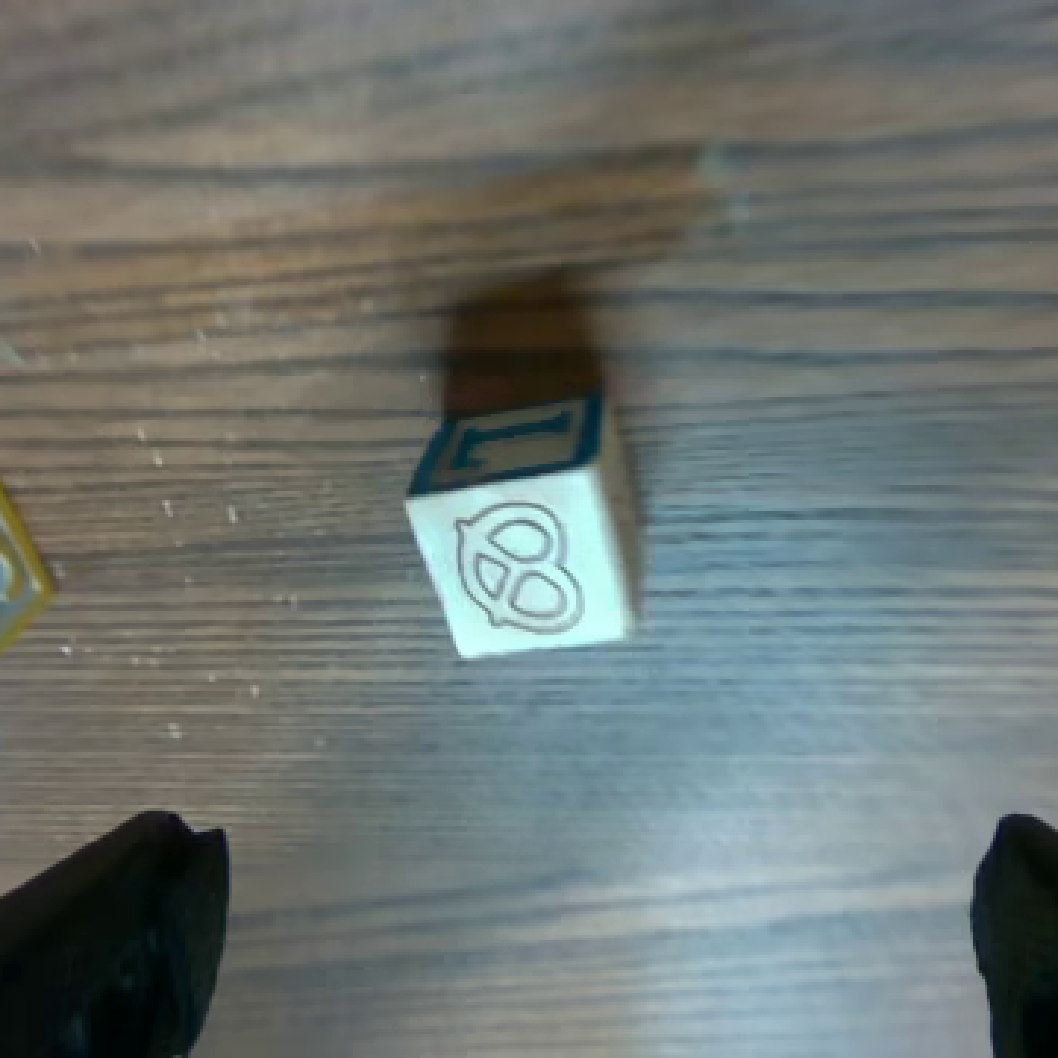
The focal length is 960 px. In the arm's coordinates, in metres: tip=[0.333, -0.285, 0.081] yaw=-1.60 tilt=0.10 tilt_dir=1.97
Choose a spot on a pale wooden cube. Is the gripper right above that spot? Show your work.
Pale wooden cube: at (518, 504)
Going straight down, the gripper lands at: (592, 582)
Gap right in the image ≈ -0.010 m
Gap up in the image ≈ 0.013 m
Image right, in the arm's axes = (cos(yaw), sin(yaw)) = (cos(-1.60), sin(-1.60)) = (-0.029, -1.000)
Image up, in the arm's axes = (-sin(yaw), cos(yaw)) = (1.000, -0.029)
Move = gap right * image right + gap up * image up = -0.010 * (-0.029, -1.000) + 0.013 * (1.000, -0.029) = (0.013, 0.010) m
New position = tip + move = (0.333, -0.285) + (0.013, 0.010) = (0.346, -0.275) m
Distance to move = sqrt(0.013^2 + 0.010^2) = 0.016 m
Lined up (within 0.02 m)? 0.016 < 0.02, so yes
